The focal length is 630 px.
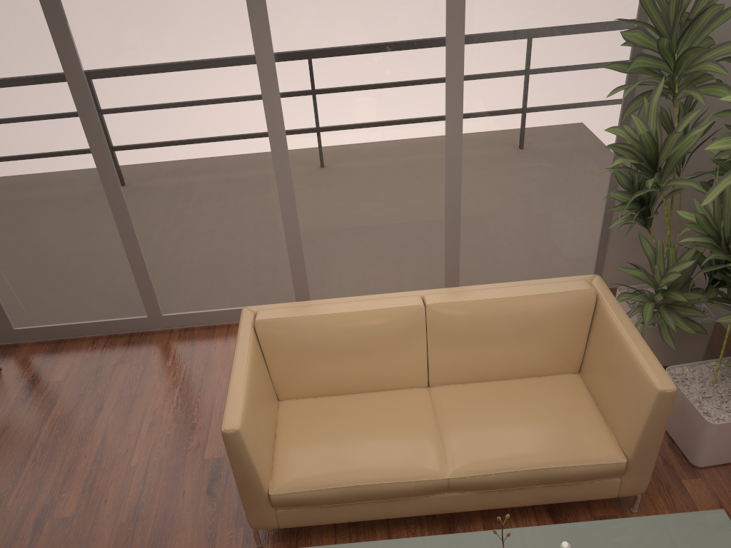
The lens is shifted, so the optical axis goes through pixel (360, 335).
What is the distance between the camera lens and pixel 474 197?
3.91m

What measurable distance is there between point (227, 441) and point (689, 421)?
7.24ft

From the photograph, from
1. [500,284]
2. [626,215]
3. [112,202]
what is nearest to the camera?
[500,284]

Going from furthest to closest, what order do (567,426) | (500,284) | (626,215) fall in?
1. (626,215)
2. (500,284)
3. (567,426)

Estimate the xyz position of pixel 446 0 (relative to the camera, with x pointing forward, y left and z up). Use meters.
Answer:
(3.24, -0.44, 1.72)

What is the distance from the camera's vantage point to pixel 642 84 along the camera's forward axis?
3.16 meters

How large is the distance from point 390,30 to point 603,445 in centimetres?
234

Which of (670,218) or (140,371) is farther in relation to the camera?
(140,371)

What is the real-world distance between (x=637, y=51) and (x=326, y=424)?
8.62ft

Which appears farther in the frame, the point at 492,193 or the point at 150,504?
the point at 492,193

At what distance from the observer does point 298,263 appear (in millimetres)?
4122

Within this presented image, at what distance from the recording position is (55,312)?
13.9ft

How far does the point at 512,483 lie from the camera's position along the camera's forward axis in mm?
2689

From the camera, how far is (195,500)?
125 inches

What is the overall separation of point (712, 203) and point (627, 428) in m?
1.00

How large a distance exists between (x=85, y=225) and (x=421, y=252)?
2.12 m

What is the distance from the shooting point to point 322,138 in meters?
3.64

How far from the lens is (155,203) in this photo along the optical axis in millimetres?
3822

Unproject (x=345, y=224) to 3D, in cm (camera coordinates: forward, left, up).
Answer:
(398, 10, 70)

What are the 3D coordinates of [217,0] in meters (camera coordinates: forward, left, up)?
(3.19, 0.73, 1.70)

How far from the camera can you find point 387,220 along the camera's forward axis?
398cm

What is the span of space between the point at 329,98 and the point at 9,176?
6.31 feet

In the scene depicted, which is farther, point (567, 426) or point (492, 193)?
point (492, 193)
